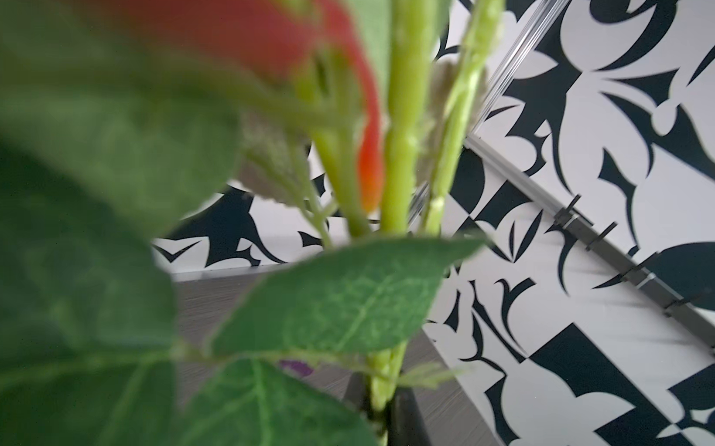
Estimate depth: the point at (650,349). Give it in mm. Somewhere near 517 mm.
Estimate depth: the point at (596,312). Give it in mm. Somewhere near 578 mm.
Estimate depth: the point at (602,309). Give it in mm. Somewhere near 571 mm.
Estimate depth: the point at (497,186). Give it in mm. Somewhere near 730 mm.
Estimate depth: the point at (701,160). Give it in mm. Somewhere near 474 mm.
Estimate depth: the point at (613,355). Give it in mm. Somewhere near 556 mm.
